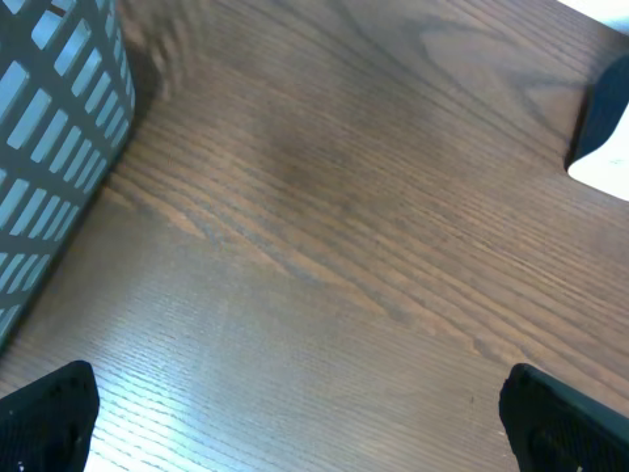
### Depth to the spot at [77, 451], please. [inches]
approximately 3.5 inches

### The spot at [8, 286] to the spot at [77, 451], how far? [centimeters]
approximately 18.5 centimeters

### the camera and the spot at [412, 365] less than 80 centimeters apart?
yes

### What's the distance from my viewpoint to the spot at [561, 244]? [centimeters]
approximately 39.7 centimeters

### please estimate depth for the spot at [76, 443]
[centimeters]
approximately 8.9 centimeters

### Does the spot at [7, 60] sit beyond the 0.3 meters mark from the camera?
no

